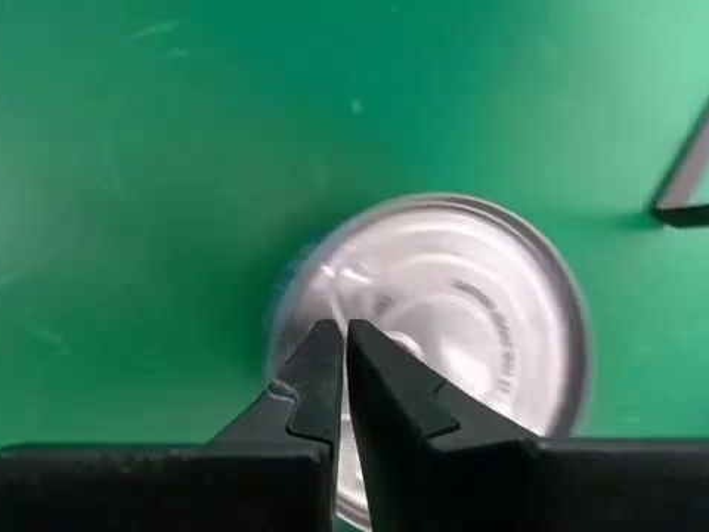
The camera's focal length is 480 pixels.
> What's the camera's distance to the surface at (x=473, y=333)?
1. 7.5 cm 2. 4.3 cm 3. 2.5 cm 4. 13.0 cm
4. 13.0 cm
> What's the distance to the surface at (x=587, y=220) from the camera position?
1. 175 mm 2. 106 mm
1. 175 mm
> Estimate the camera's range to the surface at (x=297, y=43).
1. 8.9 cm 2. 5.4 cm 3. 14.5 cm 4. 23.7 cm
3. 14.5 cm
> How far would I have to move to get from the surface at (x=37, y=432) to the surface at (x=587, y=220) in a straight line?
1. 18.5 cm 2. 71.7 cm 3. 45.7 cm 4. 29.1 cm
1. 18.5 cm
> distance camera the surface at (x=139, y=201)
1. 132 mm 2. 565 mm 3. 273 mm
1. 132 mm
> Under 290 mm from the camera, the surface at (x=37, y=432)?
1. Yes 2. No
1. Yes
